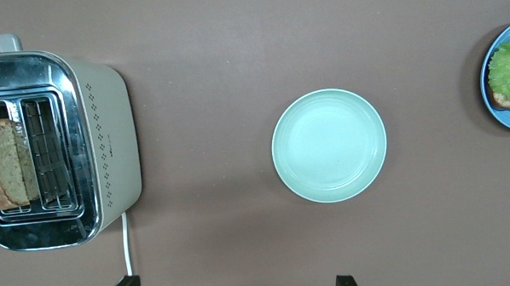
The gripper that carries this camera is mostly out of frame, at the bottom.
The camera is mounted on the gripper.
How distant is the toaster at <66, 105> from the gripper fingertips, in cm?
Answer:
34.4 cm
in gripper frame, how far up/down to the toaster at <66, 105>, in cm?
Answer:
10.5 cm up
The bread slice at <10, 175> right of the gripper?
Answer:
No
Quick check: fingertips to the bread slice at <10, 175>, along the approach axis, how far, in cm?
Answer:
22.0 cm
